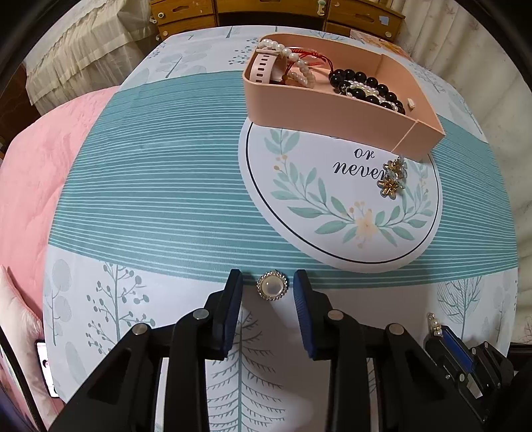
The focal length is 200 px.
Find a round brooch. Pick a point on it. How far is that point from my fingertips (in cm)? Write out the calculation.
Where the fingertips would meet: at (264, 278), depth: about 13.1 cm
Round brooch: at (272, 285), depth: about 12.6 cm
Forward = object depth - fingertip depth = 12.6 - 13.1 = -0.5 cm
Right of the fingertips: about 0.5 cm
Down from the fingertips: about 0.3 cm
Straight-line distance = sqrt(forward^2 + right^2 + down^2) = sqrt((-0.5)^2 + 0.5^2 + 0.3^2) = 0.8 cm
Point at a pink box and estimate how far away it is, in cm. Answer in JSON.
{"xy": [316, 110], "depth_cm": 13.7}
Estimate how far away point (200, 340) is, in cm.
6.6
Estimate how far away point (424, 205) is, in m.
0.14
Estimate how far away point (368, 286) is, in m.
0.13
